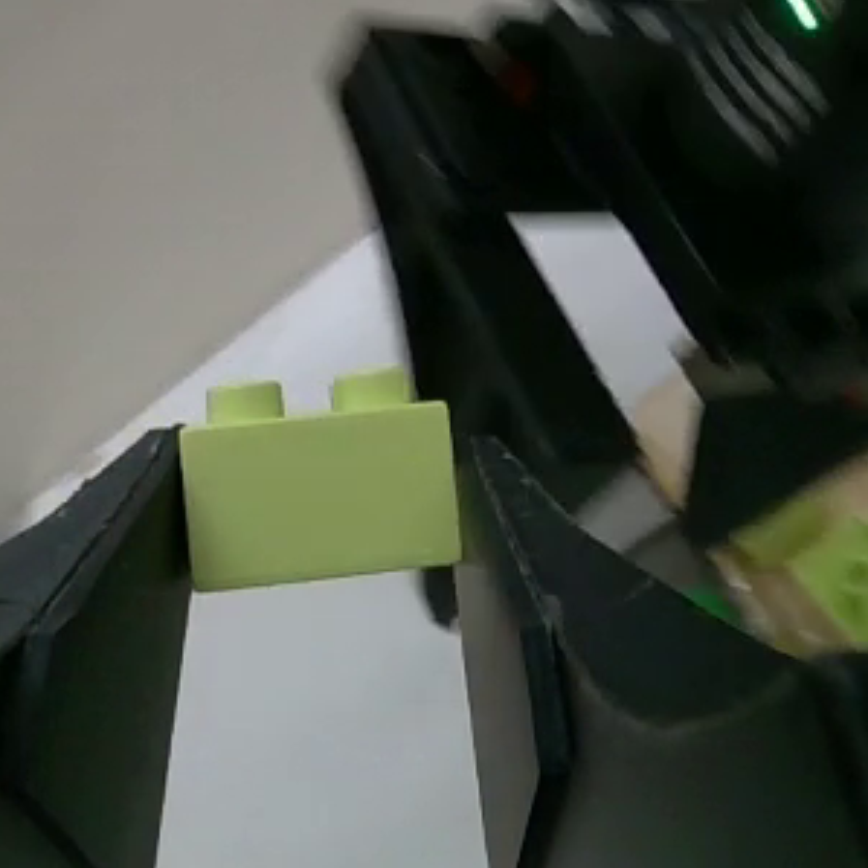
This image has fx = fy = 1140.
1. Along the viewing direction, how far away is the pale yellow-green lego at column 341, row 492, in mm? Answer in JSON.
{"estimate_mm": 134}
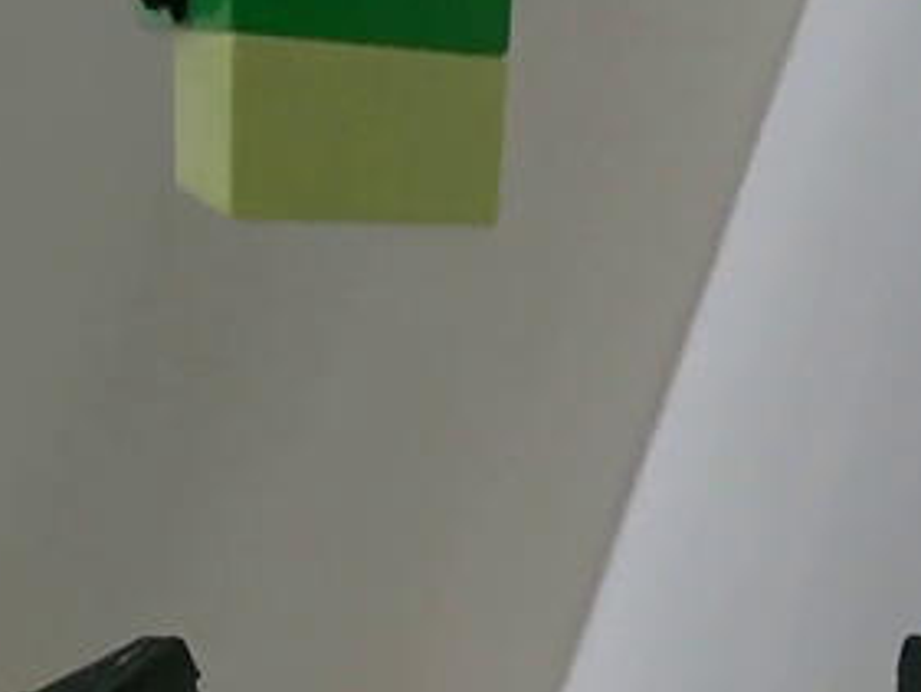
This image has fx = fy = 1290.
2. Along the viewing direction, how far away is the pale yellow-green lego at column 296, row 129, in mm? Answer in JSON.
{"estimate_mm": 139}
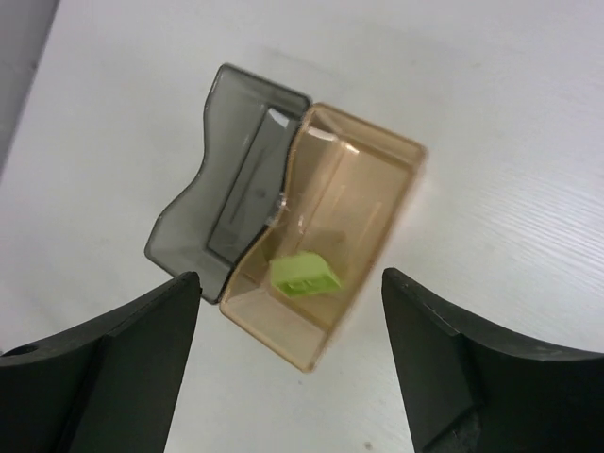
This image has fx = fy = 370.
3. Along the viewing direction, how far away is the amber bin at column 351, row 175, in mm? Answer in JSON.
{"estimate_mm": 294}
